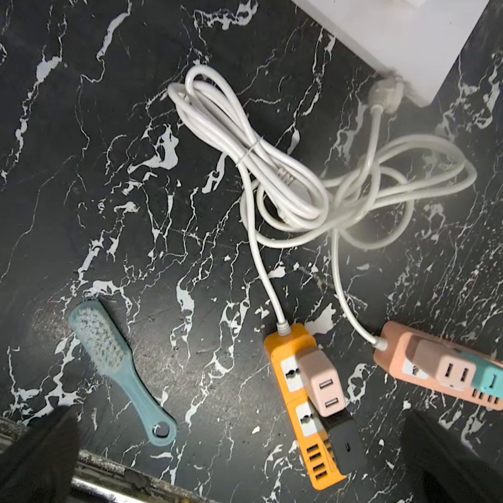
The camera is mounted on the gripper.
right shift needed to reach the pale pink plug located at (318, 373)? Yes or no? Yes.
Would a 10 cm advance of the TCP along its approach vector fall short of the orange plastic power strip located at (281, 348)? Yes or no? Yes.
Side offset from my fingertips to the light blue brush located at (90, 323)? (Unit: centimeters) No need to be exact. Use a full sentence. The horizontal offset in the image from the tool tip to the light blue brush located at (90, 323) is 15 cm to the left.
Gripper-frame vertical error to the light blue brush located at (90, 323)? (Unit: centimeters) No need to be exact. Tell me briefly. Shift 12 cm down.
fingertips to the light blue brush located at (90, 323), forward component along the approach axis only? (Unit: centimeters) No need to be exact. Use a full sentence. The gripper's remaining advance to be level with the light blue brush located at (90, 323) is 19 cm.
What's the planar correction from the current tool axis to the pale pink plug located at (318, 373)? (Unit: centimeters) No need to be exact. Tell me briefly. It's 7 cm to the right and 14 cm down.
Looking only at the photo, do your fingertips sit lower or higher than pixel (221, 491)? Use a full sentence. In the photo, the fingertips appear higher than pixel (221, 491).
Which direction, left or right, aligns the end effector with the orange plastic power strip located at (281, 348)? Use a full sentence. Aligning the TCP with the orange plastic power strip located at (281, 348) requires a shift to the right.
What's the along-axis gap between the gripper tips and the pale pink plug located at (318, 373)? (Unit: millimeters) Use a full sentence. Depth-wise, along the approach, the pale pink plug located at (318, 373) lies in front of the fingers by 149 mm.
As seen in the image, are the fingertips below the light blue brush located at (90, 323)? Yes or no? Yes.
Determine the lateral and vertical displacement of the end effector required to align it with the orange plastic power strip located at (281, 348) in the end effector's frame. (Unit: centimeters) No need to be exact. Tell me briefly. Move 4 cm to the right and 15 cm down.
